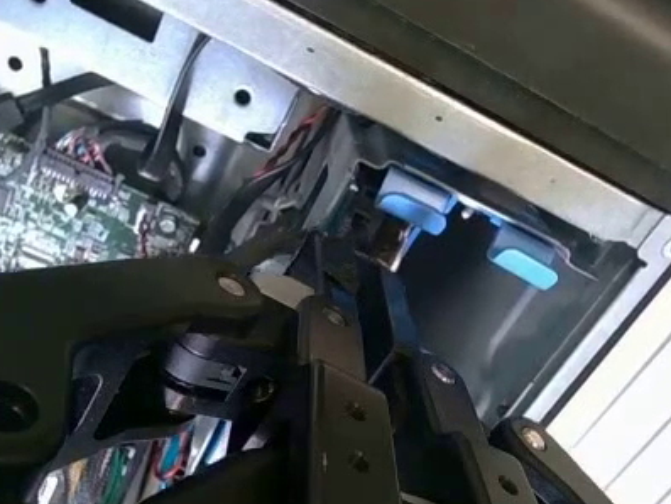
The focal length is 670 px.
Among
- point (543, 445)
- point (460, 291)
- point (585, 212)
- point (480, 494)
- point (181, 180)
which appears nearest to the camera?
point (480, 494)

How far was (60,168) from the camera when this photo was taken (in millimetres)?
283

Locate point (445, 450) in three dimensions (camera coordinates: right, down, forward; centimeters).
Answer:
(1.6, 3.0, 9.8)

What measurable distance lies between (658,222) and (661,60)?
1.35 inches

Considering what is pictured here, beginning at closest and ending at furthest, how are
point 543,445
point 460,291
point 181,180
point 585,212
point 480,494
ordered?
point 480,494
point 543,445
point 585,212
point 460,291
point 181,180

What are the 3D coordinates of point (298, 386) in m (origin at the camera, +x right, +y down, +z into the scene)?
(-0.005, 0.019, 0.095)

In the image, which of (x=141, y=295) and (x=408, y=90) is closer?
(x=141, y=295)

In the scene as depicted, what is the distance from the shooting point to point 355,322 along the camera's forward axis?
0.12 m

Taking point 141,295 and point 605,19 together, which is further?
point 605,19

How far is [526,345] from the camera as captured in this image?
0.19 m

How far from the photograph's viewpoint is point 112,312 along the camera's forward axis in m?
0.09

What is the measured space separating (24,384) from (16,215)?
0.25 metres

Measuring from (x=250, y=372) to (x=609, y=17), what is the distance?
92 millimetres

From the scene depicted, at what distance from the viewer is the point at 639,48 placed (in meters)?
0.13

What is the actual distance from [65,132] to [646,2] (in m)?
0.23

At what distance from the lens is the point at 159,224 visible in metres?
0.30

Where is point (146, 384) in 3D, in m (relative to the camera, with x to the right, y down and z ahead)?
(-0.029, 0.021, 0.102)

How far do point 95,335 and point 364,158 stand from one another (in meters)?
0.09

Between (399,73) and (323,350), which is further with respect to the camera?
(399,73)

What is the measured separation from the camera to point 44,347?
75 millimetres

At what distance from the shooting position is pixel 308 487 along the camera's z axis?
0.07 metres

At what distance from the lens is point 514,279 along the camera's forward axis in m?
0.21

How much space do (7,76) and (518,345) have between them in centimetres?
23.2
